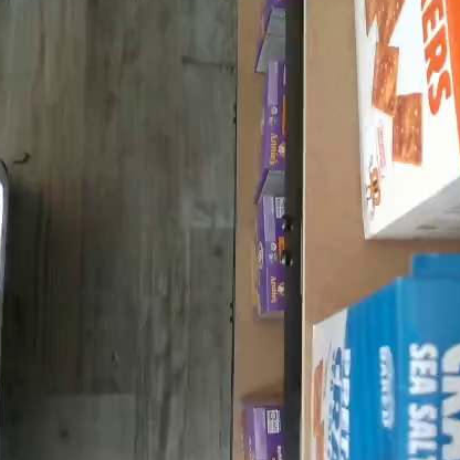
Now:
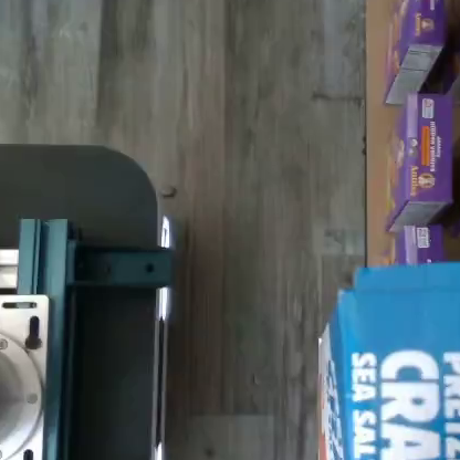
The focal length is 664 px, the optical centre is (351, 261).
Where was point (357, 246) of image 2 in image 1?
[228, 218]
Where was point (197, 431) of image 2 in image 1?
[50, 412]
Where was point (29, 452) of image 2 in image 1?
out of view
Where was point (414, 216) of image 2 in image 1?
[273, 186]
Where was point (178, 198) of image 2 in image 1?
[31, 164]
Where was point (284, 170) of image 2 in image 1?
[150, 138]
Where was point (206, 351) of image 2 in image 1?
[61, 327]
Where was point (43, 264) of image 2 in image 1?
out of view
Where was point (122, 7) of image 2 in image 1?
out of view
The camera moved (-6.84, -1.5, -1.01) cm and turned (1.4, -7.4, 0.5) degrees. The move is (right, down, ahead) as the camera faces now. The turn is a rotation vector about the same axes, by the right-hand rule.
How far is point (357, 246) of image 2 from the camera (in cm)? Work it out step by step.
In image 1: (228, 218)
Lens distortion: small
Without the rotation = (228, 218) rotated by (-1.4, 7.4, -0.5) degrees = (315, 236)
Disparity in x = 315 - 357 = -42 px
Pixels from centre = 315 - 351 = -36 px
Depth = (focal length × move right - pixels from centre × move ahead) / disparity = (664 × (-6.84) - (-36) × (-1.01)) / (-42) = (-4541.76 - 36.36) / (-42) = -4578.12 / (-42) = 109.0 cm
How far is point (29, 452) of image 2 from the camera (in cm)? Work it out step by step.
In image 1: out of view, so can't triangulate
Depth ≈ 57.2 cm
